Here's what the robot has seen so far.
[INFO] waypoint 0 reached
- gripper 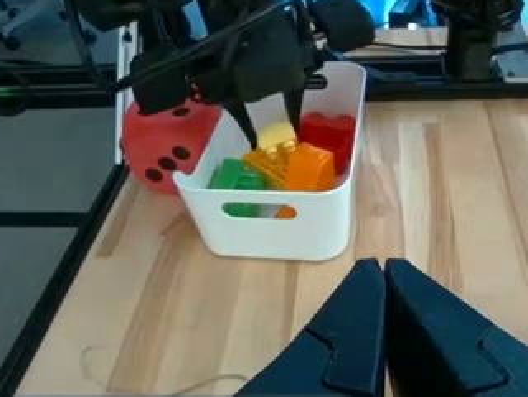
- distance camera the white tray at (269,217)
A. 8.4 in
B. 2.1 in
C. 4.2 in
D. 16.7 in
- D. 16.7 in
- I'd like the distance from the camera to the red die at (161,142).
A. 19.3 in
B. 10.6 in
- A. 19.3 in
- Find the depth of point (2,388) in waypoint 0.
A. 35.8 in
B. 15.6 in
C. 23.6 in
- B. 15.6 in
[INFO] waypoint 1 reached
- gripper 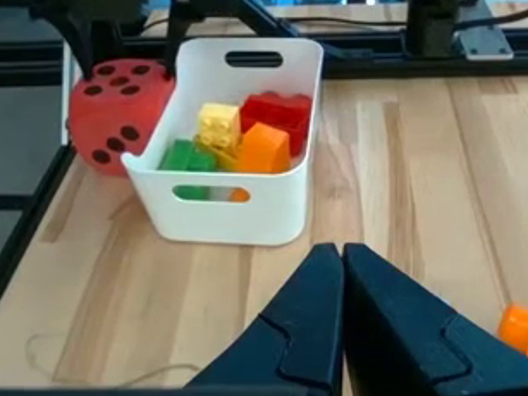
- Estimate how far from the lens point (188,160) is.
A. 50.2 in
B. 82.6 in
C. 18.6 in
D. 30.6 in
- C. 18.6 in
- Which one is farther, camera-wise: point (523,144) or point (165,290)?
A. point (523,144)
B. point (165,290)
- A. point (523,144)
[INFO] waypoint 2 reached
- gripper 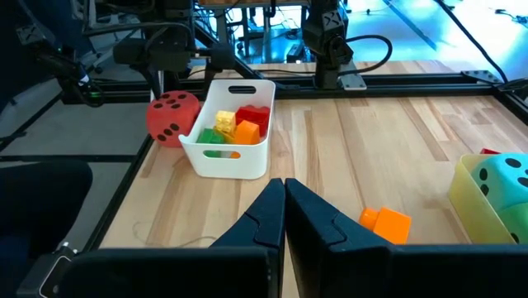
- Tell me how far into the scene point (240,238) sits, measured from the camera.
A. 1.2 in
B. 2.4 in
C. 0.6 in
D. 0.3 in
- B. 2.4 in
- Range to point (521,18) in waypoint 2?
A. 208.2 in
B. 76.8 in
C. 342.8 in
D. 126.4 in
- D. 126.4 in
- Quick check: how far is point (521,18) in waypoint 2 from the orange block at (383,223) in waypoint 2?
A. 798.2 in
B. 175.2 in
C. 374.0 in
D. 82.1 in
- B. 175.2 in
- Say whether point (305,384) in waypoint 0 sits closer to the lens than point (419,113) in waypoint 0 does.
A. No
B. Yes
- B. Yes
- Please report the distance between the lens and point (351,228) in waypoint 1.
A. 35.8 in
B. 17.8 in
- B. 17.8 in
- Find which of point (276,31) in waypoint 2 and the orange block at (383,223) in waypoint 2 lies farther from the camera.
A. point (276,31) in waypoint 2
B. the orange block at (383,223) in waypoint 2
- A. point (276,31) in waypoint 2
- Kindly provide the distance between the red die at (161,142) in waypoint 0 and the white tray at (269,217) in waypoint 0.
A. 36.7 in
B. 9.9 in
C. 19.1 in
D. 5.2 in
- D. 5.2 in
